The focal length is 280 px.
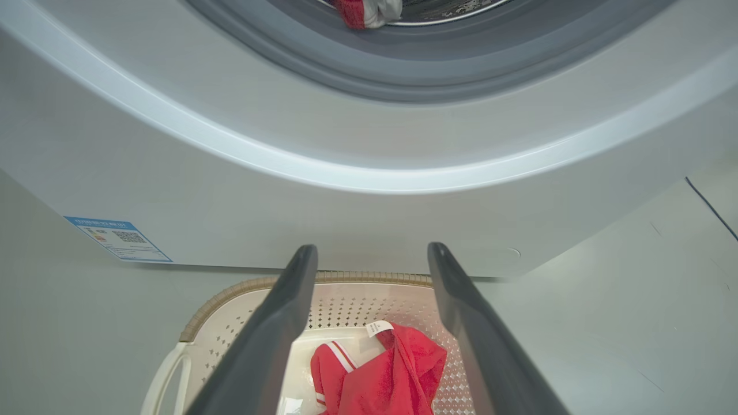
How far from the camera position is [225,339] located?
0.250m

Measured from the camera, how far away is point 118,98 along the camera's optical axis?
0.148 metres

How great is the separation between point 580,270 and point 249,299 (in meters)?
0.547

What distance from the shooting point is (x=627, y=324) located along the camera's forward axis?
17.92 inches

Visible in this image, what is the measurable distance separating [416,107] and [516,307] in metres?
0.377

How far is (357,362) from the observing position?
340 millimetres

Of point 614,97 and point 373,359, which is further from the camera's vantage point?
point 373,359

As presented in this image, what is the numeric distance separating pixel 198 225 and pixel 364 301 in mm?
181

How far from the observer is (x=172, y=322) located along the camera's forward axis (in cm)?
32.5

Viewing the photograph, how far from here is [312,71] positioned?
15.7 cm

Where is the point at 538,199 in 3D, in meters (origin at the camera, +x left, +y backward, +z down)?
(-0.151, -0.250, -0.021)

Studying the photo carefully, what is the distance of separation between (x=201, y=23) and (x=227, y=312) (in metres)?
0.204

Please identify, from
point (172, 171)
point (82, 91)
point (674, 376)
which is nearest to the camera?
point (82, 91)

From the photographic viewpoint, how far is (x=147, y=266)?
0.353 metres

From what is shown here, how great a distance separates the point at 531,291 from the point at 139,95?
52.7 centimetres

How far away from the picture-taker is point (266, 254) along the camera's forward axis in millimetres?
309

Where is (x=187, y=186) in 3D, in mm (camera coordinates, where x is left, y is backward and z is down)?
(138, -208, -28)

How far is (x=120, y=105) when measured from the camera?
150 millimetres

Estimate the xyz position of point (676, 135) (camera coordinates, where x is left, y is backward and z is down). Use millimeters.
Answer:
(-218, -188, -63)

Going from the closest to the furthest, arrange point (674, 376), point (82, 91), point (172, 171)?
point (82, 91), point (172, 171), point (674, 376)

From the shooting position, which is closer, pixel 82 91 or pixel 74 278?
pixel 82 91

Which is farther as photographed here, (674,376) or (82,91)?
(674,376)

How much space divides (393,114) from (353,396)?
0.252 meters
